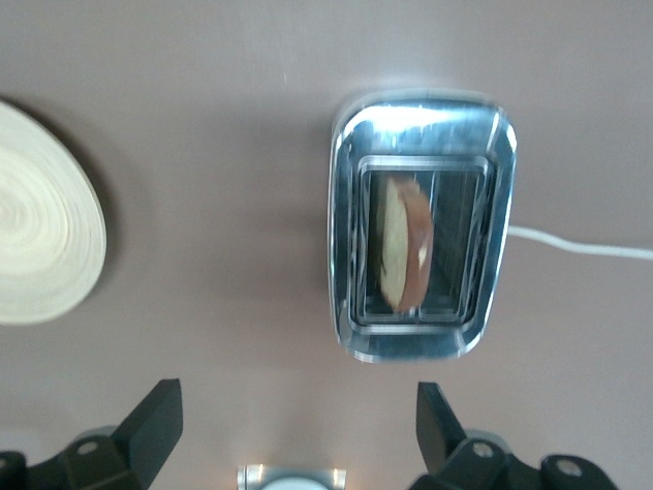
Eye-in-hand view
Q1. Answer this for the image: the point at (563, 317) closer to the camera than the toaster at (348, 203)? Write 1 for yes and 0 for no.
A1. 0

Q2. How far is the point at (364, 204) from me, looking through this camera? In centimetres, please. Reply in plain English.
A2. The camera is separated from the point at (364, 204) by 33.7 cm.

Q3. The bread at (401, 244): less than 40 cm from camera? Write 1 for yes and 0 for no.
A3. 1

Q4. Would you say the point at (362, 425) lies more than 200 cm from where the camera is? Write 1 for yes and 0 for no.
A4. 0

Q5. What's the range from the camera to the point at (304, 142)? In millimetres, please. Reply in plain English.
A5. In this image, the depth of the point at (304, 142) is roughly 496 mm.

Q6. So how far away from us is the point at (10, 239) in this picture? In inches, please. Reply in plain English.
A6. In camera coordinates, the point at (10, 239) has a depth of 21.3 in.

